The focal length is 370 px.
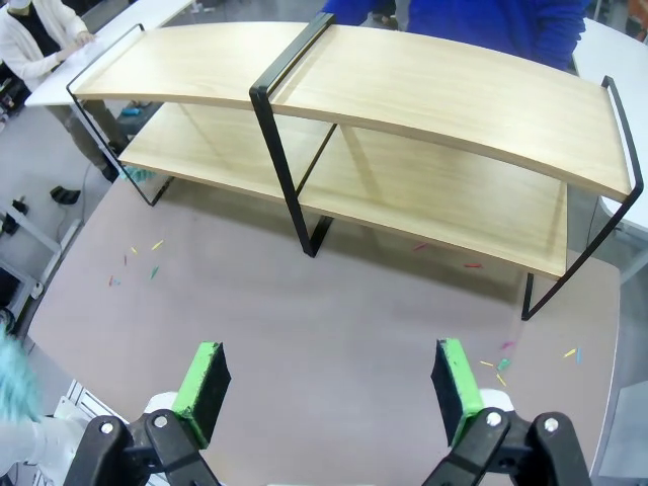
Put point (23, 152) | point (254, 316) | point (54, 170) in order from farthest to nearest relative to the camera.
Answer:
point (23, 152) → point (54, 170) → point (254, 316)

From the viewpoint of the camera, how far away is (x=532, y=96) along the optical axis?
33.7 centimetres

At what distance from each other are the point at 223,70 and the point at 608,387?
30.60 inches

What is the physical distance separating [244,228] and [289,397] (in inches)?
13.34

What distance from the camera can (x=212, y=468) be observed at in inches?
19.77

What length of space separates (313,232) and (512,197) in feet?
1.193

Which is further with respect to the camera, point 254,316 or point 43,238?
point 43,238

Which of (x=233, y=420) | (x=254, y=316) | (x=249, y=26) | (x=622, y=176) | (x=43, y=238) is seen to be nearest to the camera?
(x=622, y=176)

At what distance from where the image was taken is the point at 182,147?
0.628m

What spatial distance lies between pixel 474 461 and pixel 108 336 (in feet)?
2.446

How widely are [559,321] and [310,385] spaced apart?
43.9 cm

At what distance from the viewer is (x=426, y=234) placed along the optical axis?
1.547ft

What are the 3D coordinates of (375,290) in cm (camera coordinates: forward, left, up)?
(61.6, -8.6, -6.8)

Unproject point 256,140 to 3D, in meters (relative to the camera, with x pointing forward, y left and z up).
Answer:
(0.606, 0.117, 0.189)

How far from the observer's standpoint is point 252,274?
66.1 centimetres

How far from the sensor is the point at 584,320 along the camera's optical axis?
52.8 cm

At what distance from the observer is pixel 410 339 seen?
0.568m

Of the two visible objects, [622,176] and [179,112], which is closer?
[622,176]

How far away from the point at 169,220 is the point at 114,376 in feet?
1.151

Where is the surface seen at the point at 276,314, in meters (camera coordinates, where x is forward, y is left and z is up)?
(0.619, 0.082, -0.111)

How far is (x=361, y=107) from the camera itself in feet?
1.149

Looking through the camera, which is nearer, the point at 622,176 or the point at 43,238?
the point at 622,176

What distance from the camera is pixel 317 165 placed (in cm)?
55.6
